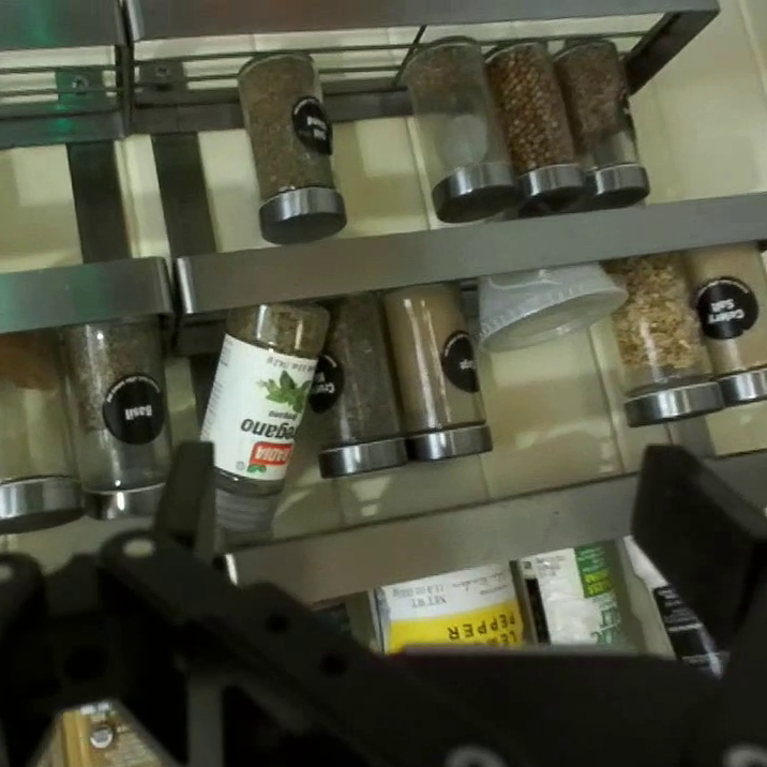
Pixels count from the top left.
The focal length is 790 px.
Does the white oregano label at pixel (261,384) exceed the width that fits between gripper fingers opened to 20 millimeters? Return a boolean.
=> true
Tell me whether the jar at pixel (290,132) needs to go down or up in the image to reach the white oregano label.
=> down
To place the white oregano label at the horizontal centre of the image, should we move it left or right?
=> right
